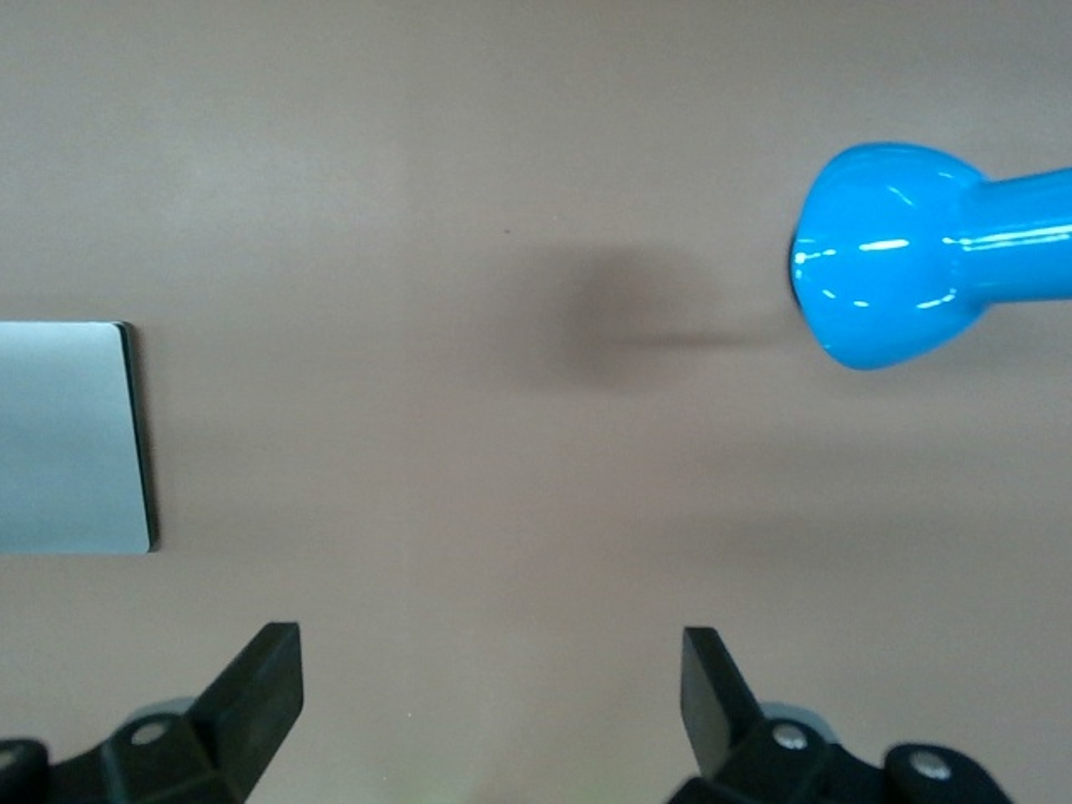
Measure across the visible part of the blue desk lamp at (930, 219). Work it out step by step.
True size ≈ 9.4 cm
Edge pixels: (930, 149), (930, 349)
Apparent size = 349 - 149 = 200 px
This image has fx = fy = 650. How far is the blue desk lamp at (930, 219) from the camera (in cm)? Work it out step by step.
Distance from the camera = focal length * true size / apparent size = 650 * 9.4 / 200 = 30.6 cm
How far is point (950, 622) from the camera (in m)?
0.607
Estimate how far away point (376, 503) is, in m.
0.587
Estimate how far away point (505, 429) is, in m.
0.575
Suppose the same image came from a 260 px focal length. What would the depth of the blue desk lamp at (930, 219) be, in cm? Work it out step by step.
Distance from the camera = focal length * true size / apparent size = 260 * 9.4 / 200 = 12.2 cm
